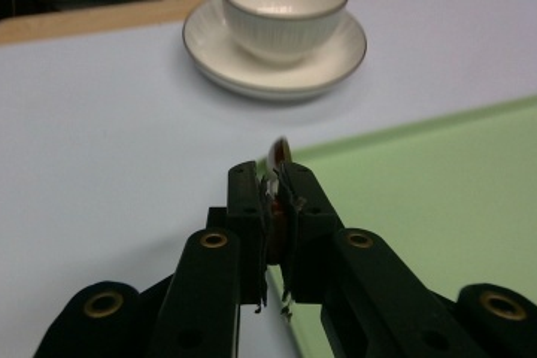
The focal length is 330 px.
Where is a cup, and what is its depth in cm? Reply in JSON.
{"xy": [279, 27], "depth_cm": 26.5}
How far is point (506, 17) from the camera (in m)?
0.41
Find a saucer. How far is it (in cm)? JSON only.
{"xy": [264, 78], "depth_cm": 31.6}
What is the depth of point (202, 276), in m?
0.06
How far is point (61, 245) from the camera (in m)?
0.22
